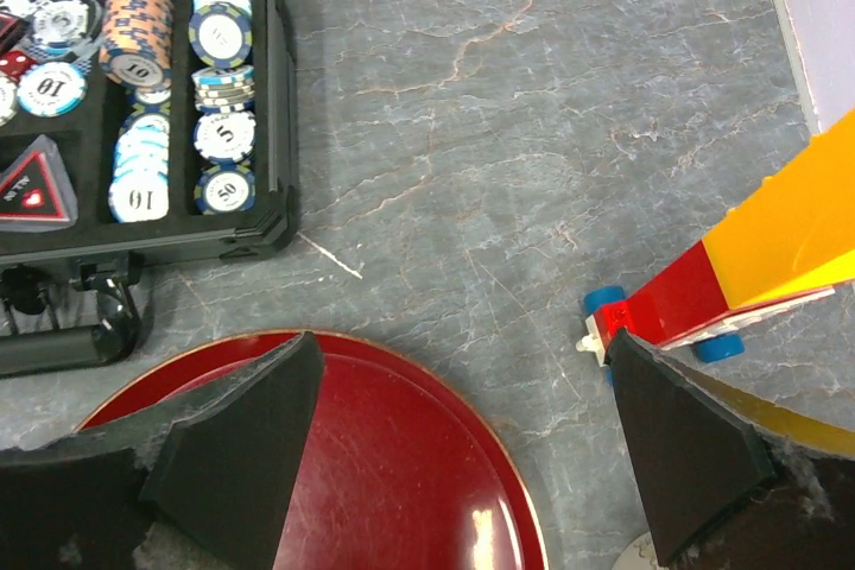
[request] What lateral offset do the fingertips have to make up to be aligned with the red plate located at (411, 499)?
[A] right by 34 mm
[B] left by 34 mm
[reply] B
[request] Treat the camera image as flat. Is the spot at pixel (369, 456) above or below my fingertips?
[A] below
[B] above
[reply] A
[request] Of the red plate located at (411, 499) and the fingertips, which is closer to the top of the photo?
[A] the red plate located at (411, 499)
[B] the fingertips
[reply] B
